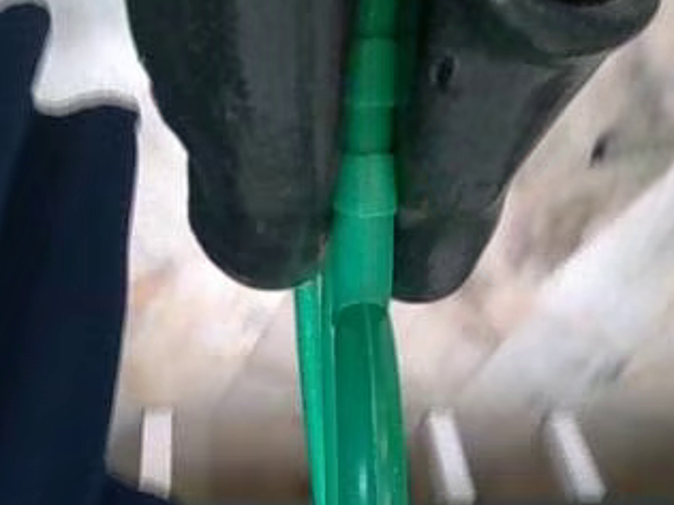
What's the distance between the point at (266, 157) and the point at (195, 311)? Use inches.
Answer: approximately 37.0 inches
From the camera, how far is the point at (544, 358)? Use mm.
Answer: approximately 1132 millimetres
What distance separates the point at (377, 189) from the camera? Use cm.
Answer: approximately 7.9 centimetres
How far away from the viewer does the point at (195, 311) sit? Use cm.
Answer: approximately 99.1 centimetres
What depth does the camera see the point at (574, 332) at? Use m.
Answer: approximately 1.109 metres
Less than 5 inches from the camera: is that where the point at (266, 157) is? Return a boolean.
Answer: true
